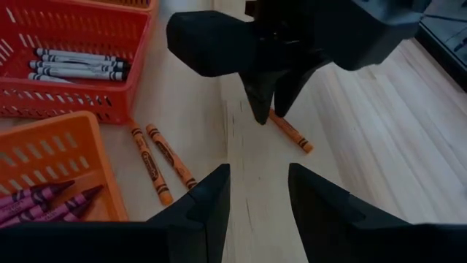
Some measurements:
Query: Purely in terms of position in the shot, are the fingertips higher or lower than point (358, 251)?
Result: higher
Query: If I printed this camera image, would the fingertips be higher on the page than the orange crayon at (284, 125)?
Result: no
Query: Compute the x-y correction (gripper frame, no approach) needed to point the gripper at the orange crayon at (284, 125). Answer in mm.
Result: 41mm right / 25mm down
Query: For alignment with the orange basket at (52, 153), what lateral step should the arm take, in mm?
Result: 136mm left
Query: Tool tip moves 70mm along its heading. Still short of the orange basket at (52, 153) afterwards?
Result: no
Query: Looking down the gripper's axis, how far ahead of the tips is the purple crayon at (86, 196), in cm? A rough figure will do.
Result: 5cm
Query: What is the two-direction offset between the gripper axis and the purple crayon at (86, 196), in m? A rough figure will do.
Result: 0.12m left / 0.05m down
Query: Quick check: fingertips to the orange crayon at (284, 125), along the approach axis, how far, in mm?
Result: 140mm
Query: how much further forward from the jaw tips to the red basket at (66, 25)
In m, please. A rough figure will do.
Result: 0.17m
